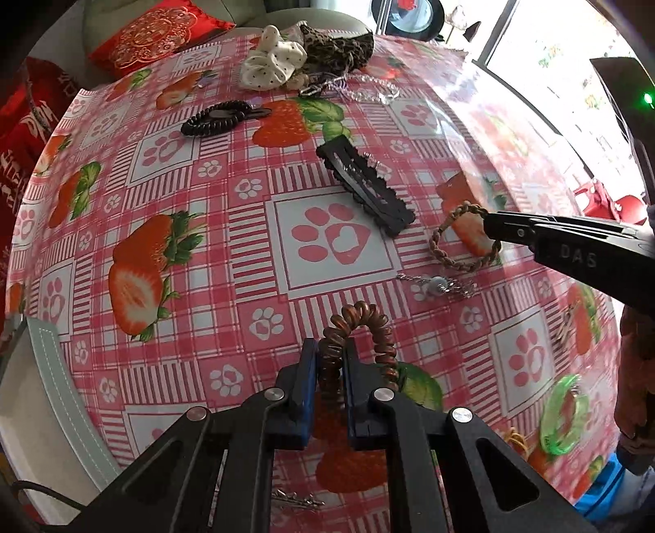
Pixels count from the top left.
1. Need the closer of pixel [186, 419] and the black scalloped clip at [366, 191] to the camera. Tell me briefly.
Pixel [186, 419], by the look of it.
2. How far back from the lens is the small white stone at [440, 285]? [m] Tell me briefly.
Depth: 0.146 m.
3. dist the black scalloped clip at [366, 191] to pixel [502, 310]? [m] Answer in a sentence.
My estimate is 0.131 m.
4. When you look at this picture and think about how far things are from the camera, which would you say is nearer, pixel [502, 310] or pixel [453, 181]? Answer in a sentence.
It looks like pixel [502, 310] is nearer.
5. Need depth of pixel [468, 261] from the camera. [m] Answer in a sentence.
It's roughly 0.162 m from the lens.
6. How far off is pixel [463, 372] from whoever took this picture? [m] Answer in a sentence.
It's about 0.138 m away.
